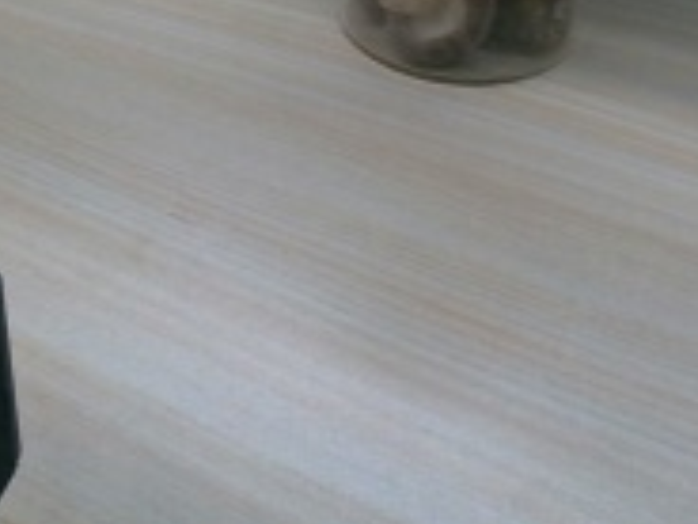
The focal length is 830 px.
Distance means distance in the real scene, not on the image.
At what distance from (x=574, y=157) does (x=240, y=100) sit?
7.9 cm

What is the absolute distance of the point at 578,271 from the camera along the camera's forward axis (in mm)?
163

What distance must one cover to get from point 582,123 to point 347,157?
0.06 m

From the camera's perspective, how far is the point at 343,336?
15.0cm

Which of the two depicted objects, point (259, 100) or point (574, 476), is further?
point (259, 100)

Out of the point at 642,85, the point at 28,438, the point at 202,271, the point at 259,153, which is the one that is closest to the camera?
the point at 28,438

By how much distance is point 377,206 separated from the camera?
17.3 centimetres

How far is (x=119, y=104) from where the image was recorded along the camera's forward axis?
19.3 centimetres

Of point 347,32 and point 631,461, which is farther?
point 347,32

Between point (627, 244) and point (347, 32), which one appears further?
point (347, 32)

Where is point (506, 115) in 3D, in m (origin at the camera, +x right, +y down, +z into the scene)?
(0.037, -0.035, 0.196)

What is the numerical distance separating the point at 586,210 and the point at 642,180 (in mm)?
18

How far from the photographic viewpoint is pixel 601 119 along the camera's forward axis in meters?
0.20

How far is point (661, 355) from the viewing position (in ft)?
0.49

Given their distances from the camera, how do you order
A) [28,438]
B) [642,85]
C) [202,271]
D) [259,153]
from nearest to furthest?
[28,438], [202,271], [259,153], [642,85]

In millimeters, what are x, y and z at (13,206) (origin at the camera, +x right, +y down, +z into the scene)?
(-69, -11, 168)

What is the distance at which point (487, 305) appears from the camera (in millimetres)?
156

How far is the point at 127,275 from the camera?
0.513 ft

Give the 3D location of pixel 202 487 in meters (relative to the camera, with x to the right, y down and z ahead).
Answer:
(-0.023, 0.035, 0.128)

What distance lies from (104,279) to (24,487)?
0.04 meters

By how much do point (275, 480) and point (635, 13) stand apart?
172 millimetres

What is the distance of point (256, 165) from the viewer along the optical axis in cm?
18.0
